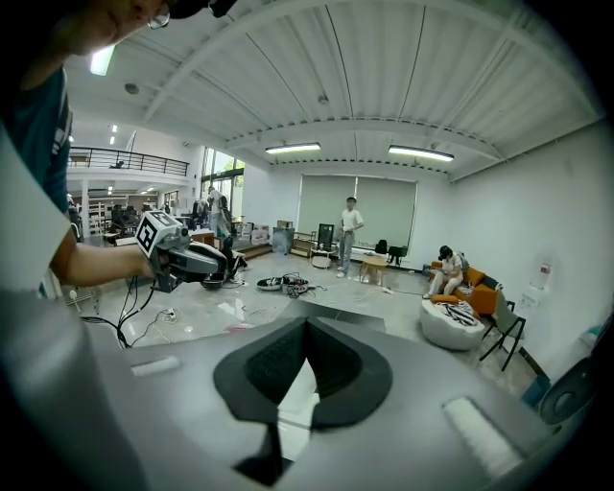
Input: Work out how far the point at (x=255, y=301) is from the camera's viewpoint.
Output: 2.017 m
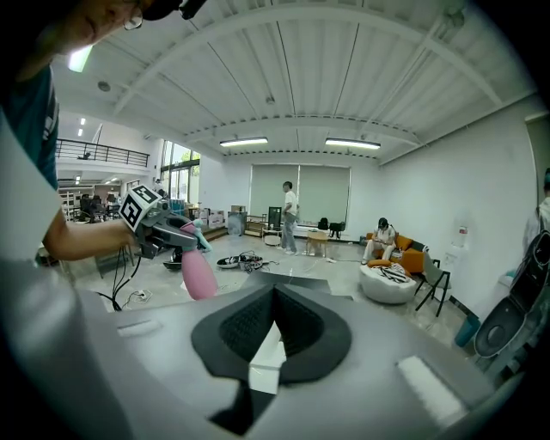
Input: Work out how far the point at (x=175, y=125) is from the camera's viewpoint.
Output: 2.270 m
